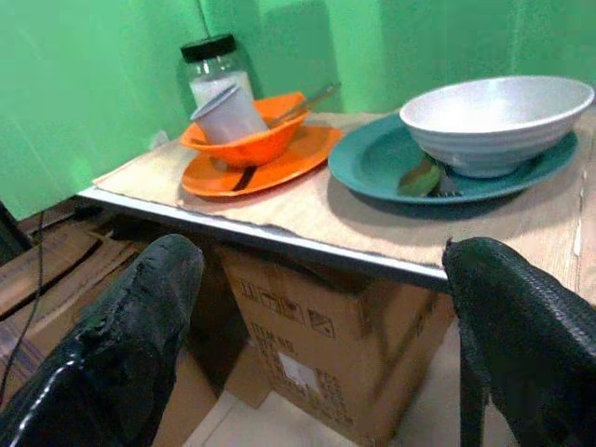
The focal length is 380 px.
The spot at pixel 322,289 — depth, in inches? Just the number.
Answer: 22.5
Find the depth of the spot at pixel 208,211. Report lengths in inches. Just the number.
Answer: 16.7
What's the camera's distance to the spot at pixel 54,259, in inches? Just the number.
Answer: 31.5
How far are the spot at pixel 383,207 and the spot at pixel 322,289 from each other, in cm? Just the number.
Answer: 26.0
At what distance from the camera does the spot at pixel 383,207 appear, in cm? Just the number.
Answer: 34.3
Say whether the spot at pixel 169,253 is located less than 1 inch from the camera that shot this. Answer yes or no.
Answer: No.
